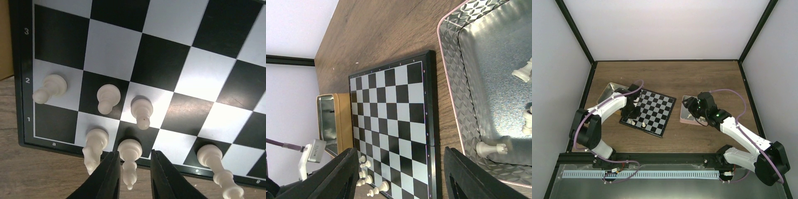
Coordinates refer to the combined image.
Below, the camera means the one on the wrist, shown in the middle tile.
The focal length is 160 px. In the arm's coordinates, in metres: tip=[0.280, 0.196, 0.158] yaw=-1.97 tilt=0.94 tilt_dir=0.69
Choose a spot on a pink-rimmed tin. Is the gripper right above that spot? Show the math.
Pink-rimmed tin: at (451, 83)
Spot straight below the gripper: (495, 125)
Gap right in the image ≈ -0.031 m
Gap up in the image ≈ 0.048 m
Image right, in the arm's axes = (cos(yaw), sin(yaw)) = (cos(-1.97), sin(-1.97)) = (-0.389, -0.921)
Image up, in the arm's axes = (-sin(yaw), cos(yaw)) = (0.921, -0.389)
Move = gap right * image right + gap up * image up = -0.031 * (-0.389, -0.921) + 0.048 * (0.921, -0.389) = (0.056, 0.010) m
New position = tip + move = (0.280, 0.196) + (0.056, 0.010) = (0.336, 0.206) m
Distance to move = sqrt(0.056^2 + 0.010^2) = 0.057 m
Lined up (within 0.02 m)? 0.057 >= 0.02, so no
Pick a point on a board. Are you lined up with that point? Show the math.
Board: at (390, 108)
Spot straight below the gripper: (495, 125)
Gap right in the image ≈ -0.177 m
Gap up in the image ≈ 0.007 m
Image right, in the arm's axes = (cos(yaw), sin(yaw)) = (cos(-1.97), sin(-1.97)) = (-0.389, -0.921)
Image up, in the arm's axes = (-sin(yaw), cos(yaw)) = (0.921, -0.389)
Move = gap right * image right + gap up * image up = -0.177 * (-0.389, -0.921) + 0.007 * (0.921, -0.389) = (0.075, 0.160) m
New position = tip + move = (0.280, 0.196) + (0.075, 0.160) = (0.355, 0.356) m
Distance to move = sqrt(0.075^2 + 0.160^2) = 0.177 m
Lined up (within 0.02 m)? 0.177 >= 0.02, so no
